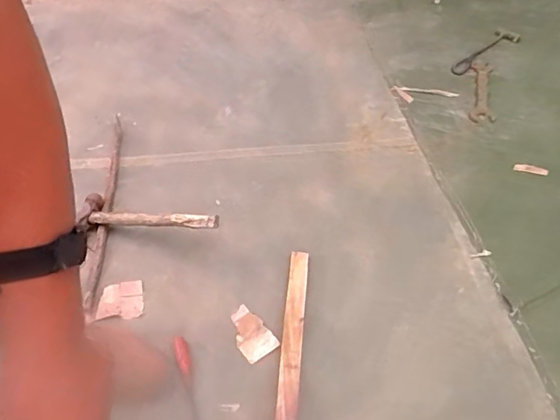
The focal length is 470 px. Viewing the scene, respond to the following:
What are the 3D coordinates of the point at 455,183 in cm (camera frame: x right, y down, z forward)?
(36.0, -5.4, 96.7)

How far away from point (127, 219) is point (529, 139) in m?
0.872

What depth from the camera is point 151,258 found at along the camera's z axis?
33.76 inches

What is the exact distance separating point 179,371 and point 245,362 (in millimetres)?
100

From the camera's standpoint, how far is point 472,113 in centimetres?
109.3

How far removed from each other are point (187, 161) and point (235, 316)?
0.403m

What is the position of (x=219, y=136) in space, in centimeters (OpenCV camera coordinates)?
(-14.0, -17.0, 108.9)

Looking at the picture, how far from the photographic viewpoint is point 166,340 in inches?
29.29

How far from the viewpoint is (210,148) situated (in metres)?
1.055

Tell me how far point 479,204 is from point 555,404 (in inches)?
14.96

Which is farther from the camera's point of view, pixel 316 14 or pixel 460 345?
pixel 316 14

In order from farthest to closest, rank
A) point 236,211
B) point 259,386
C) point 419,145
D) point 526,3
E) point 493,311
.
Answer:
point 526,3, point 419,145, point 236,211, point 493,311, point 259,386

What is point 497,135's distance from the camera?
1.050 metres

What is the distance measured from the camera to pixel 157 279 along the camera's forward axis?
823 millimetres

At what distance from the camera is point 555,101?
111.8 centimetres

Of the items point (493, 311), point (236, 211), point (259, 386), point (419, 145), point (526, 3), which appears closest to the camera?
point (259, 386)

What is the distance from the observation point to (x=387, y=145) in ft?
3.428

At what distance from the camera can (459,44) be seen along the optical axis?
1282 mm

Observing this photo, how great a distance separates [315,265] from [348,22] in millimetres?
870

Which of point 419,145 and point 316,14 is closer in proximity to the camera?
point 419,145

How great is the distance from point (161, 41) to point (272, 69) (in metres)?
0.342

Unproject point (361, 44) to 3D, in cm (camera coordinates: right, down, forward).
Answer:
(22.5, -45.9, 130.7)

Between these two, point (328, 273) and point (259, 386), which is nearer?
point (259, 386)
